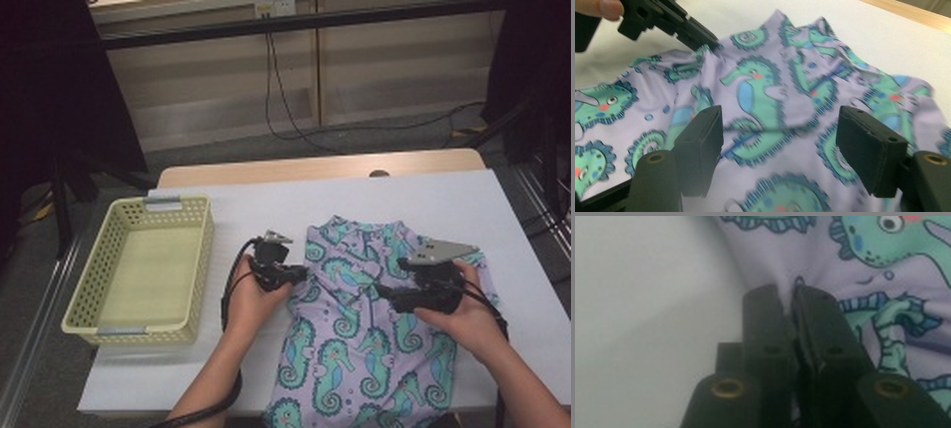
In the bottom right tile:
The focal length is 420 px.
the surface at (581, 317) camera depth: 10.1 centimetres
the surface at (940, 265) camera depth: 11.0 centimetres
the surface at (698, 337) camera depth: 10.7 centimetres
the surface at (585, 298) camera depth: 10.3 centimetres
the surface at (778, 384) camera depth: 7.6 centimetres
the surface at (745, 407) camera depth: 6.7 centimetres
